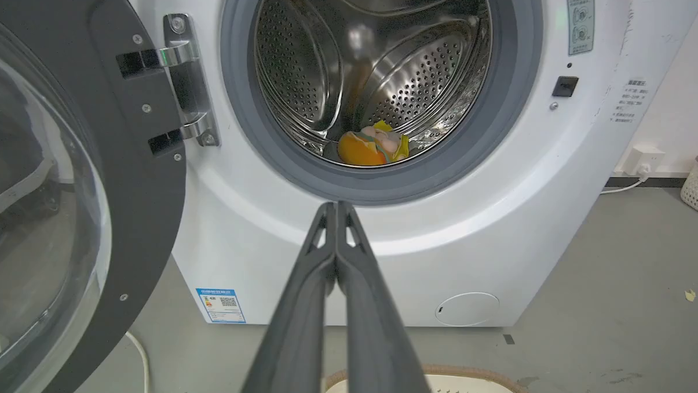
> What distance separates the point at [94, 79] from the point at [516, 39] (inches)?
15.0 inches
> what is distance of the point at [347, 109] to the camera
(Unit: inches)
27.4 inches
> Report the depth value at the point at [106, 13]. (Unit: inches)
7.9 inches
